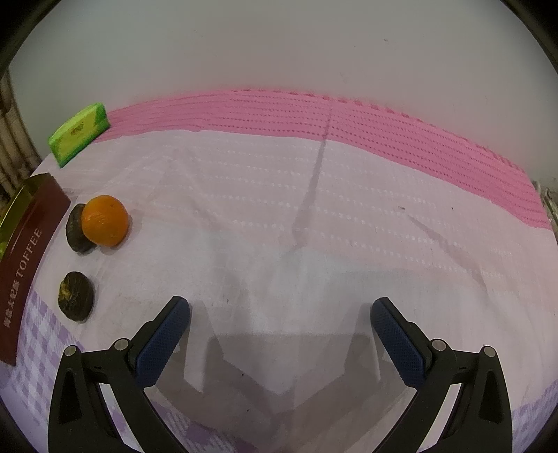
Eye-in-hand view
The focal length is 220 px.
Q: what depth is point (415, 147) at
Give it in mm. Tell me briefly.
A: The distance from the camera to point (415, 147) is 210 millimeters.
Q: What's the z-distance of point (126, 343) from the camera in mm? Use a full sentence.
A: The distance between the camera and point (126, 343) comes out to 58 millimeters.
Q: How far is point (164, 124) located from point (415, 147) in mm? Use a full sentence.
A: The segment joining point (164, 124) and point (415, 147) has a length of 336 millimeters.
Q: How far into the scene is point (221, 303), counting from the camera in mm? Tell me briefly.
A: Measured from the camera, point (221, 303) is 111 millimeters away.
Q: How far does point (437, 326) sit from point (126, 343) in mm? Use a full sentence.
A: The direct distance between point (126, 343) and point (437, 326) works out to 164 millimeters.
Q: How distant is point (162, 165) from point (221, 303) in mm? Tell me briefly.
A: The distance from point (221, 303) to point (162, 165) is 158 millimeters.
Q: how far away is point (164, 124) from the camera in this shot
Give it in mm. Tell me briefly.
A: From the lens, point (164, 124) is about 243 millimeters away.
Q: Say which is nearer to the lens: point (169, 175) or point (437, 326). Use a full sentence.
A: Point (169, 175) and point (437, 326) differ in depth, and the closer of them is point (437, 326).
